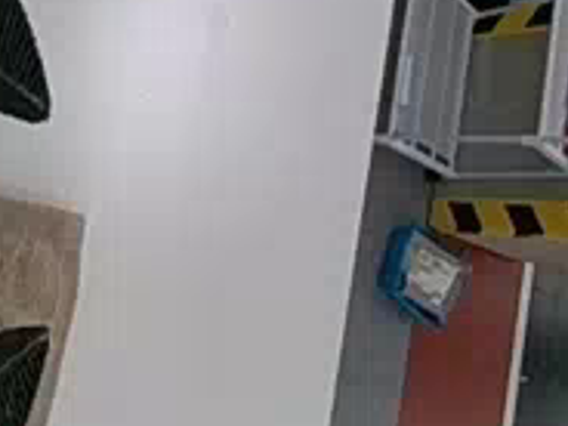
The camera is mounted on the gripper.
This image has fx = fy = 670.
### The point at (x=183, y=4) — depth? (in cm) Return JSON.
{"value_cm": 34.6}

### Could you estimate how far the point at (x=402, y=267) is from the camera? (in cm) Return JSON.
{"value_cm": 192.3}

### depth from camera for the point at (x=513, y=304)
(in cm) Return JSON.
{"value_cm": 278.1}

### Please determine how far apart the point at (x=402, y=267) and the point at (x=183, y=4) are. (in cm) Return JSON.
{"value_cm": 164.7}

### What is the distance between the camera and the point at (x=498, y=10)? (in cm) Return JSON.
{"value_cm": 210.6}

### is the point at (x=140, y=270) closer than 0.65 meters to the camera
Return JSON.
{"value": true}

